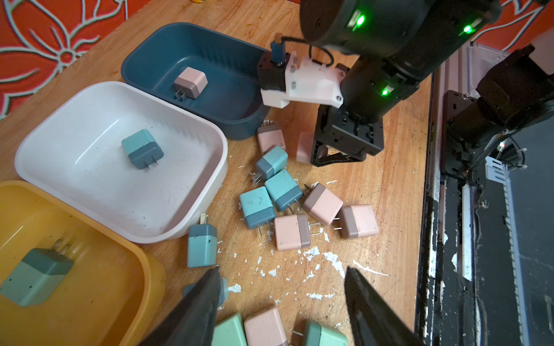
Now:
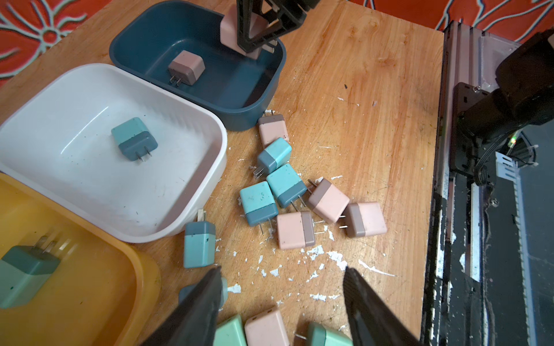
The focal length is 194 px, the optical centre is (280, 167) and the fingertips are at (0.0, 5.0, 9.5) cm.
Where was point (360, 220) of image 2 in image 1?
[353, 221]
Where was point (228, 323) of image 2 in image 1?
[228, 320]
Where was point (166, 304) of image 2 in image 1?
[170, 303]
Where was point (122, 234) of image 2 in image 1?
[131, 236]
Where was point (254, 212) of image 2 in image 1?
[253, 215]
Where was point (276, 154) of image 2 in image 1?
[273, 160]
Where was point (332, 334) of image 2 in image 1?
[328, 331]
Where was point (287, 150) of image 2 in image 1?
[284, 157]
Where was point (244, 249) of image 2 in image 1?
[244, 251]
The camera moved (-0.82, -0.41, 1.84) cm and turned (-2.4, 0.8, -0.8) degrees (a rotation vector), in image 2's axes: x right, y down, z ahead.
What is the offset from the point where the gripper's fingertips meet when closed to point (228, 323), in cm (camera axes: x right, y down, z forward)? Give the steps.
Match in image 1: (228, 320)
Lens distortion: small
Corrected for the turn = (228, 320) rotated by (2.4, -0.8, 0.8) degrees = (225, 307)
Shift in y = 307 - 323 = -16 px
Pixels from centre = 307 - 167 = 140 px
Depth = (focal length * move down - pixels from centre * move ahead) / shift = (194 * (-0.41) - 140 * 1.84) / (-16) = (-79.54 - 257.6) / (-16) = -337.14 / (-16) = 21.1 cm
Right of the camera: about -5.6 cm
Down from the camera: about 15.9 cm
From the fingertips = (right, down, depth) - fingertips = (-5.6, 15.9, 21.1) - (0.0, 5.0, 9.5) = (-5.6, 10.9, 11.6) cm
Is that point where the fingertips would close? no
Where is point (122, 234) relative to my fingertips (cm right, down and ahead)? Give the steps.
Match in image 1: (131, 236)
Lens distortion: small
Corrected for the turn = (131, 236) rotated by (2.4, -0.8, 0.8) degrees = (128, 226)
Shift in y = 226 - 234 = -8 px, too small to triangulate
Depth by eye: about 19.2 cm
Right of the camera: about -15.7 cm
Down from the camera: about 6.3 cm
From the fingertips = (right, down, depth) - fingertips = (-15.7, 6.3, 19.2) - (0.0, 5.0, 9.5) = (-15.7, 1.3, 9.7) cm
Is that point where the fingertips would close? no
